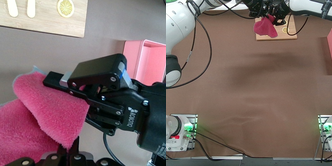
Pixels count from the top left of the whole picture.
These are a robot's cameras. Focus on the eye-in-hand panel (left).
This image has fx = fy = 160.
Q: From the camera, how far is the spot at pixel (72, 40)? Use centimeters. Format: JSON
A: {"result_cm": 58.1}
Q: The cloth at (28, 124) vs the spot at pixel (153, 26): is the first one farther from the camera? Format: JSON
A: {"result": false}
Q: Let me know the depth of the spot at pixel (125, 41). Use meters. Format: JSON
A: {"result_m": 0.765}
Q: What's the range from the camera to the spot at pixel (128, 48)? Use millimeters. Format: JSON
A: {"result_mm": 754}
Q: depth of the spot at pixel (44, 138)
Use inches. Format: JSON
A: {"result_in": 6.1}
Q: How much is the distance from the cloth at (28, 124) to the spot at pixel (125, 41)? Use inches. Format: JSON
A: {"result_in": 27.6}
